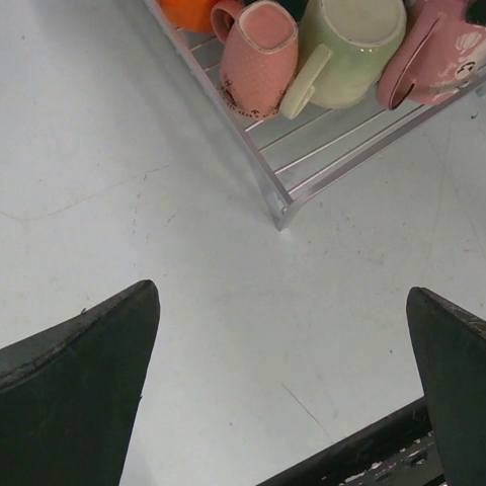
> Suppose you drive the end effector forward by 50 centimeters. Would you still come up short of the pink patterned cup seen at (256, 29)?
Nope
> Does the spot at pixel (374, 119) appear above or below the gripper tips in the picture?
In the picture, the spot at pixel (374, 119) is above the gripper tips.
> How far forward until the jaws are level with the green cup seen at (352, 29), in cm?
The green cup seen at (352, 29) is 26.5 centimeters ahead.
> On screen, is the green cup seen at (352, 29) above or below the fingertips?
In the picture, the green cup seen at (352, 29) is above the fingertips.
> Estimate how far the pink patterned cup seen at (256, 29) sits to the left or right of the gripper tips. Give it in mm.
Best guess: 19 millimeters left.
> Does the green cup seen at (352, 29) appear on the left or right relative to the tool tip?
Pretty sure it's right.
